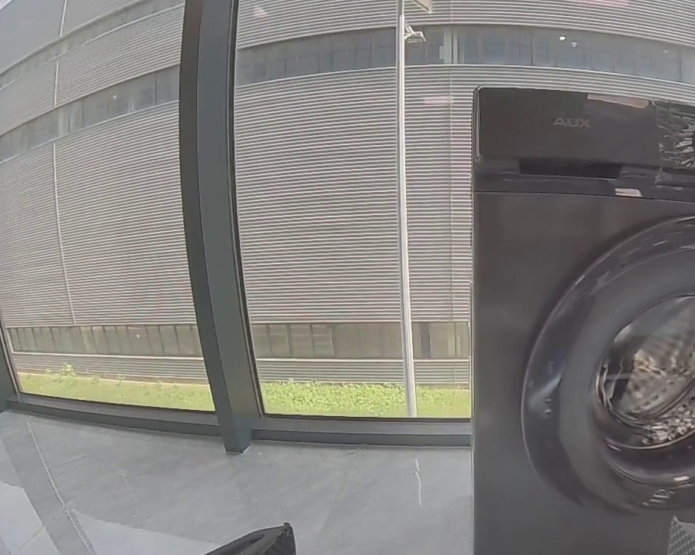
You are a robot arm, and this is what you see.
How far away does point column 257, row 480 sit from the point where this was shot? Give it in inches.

about 42.3in

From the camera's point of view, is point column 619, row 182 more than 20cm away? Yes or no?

yes

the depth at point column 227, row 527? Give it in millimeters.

about 881mm

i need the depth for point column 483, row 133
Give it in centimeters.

about 40.9cm

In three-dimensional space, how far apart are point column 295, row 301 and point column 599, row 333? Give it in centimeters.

about 96.2cm

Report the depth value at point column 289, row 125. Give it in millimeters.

about 1175mm

